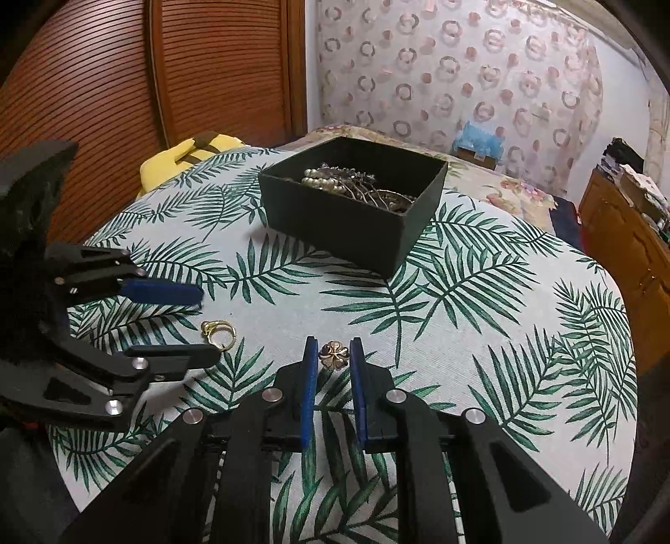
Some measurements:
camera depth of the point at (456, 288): 18.3 cm
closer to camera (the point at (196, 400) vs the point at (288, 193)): the point at (196, 400)
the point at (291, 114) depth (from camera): 119.3 cm
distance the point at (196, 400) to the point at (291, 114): 146.9 cm
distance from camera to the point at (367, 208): 15.6 cm
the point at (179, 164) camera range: 56.4 cm
